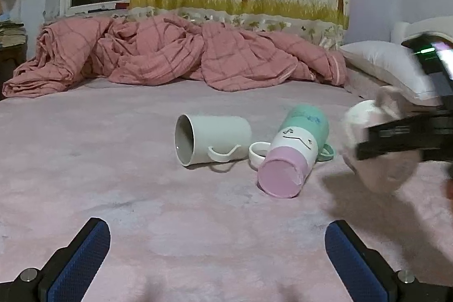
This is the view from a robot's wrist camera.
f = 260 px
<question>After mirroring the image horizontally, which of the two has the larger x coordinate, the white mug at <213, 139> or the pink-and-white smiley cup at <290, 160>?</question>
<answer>The white mug.</answer>
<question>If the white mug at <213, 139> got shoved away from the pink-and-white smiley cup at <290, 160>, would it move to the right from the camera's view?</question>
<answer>No.</answer>
